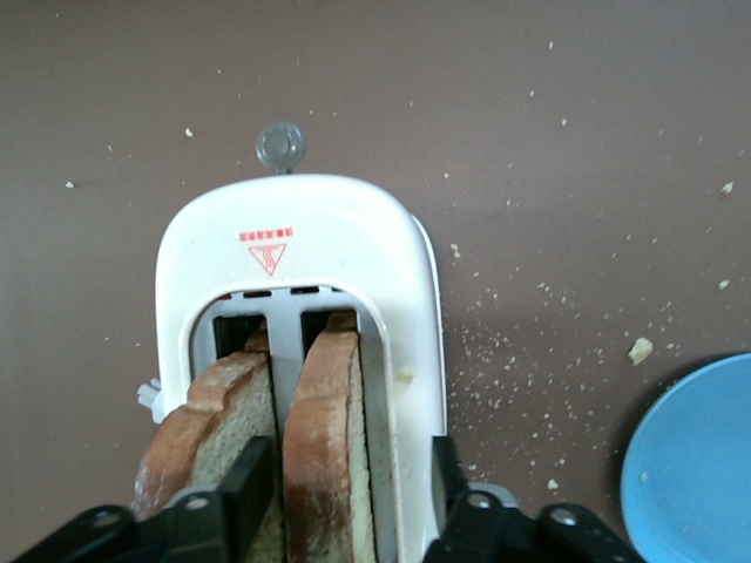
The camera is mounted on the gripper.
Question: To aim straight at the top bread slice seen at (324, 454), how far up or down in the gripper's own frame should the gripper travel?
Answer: Up by 0.7 inches.

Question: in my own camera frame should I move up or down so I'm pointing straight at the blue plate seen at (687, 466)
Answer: Down.

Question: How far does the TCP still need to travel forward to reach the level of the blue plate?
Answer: 6.3 inches.

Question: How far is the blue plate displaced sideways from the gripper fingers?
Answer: Right by 9.3 inches.

